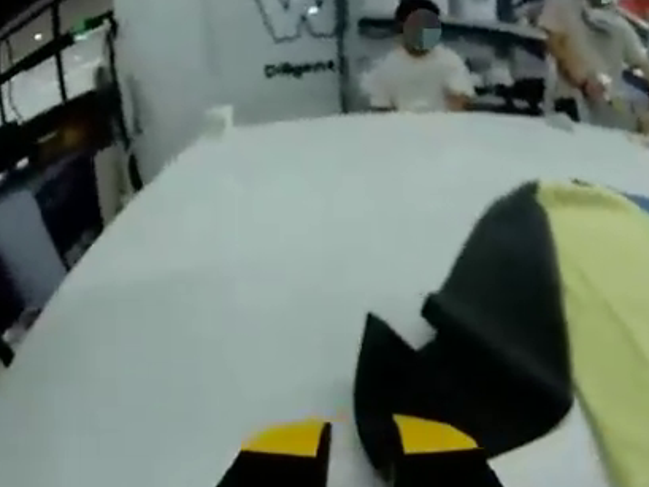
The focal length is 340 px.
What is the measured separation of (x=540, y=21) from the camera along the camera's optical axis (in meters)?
1.159

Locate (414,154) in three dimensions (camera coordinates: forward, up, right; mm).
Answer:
(575, 161, 158)

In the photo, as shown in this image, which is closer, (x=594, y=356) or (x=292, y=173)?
(x=594, y=356)

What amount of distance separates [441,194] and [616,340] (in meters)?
0.280

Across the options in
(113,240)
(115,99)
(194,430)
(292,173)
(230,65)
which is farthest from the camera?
(230,65)

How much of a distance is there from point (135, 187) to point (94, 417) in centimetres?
266.6

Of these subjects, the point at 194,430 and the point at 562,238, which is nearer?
the point at 194,430

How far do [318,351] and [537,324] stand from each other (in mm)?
146

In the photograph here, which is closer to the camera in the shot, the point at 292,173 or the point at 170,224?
the point at 170,224

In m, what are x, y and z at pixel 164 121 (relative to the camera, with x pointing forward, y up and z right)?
(2.203, 0.920, -1.199)

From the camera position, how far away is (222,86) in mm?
2385

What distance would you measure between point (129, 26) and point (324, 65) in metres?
1.578

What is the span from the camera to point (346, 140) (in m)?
0.697

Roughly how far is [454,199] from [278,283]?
0.247m

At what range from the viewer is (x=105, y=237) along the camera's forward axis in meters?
0.410

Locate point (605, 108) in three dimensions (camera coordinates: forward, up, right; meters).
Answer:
(1.047, 0.658, 1.244)

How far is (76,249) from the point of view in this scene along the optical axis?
1756mm

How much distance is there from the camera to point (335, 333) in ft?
0.720

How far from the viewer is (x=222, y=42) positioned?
2207mm

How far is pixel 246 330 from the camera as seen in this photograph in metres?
0.230

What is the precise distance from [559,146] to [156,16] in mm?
2558

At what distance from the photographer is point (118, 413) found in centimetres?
16.8

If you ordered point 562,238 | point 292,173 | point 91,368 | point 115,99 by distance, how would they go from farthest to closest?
point 115,99 → point 292,173 → point 562,238 → point 91,368
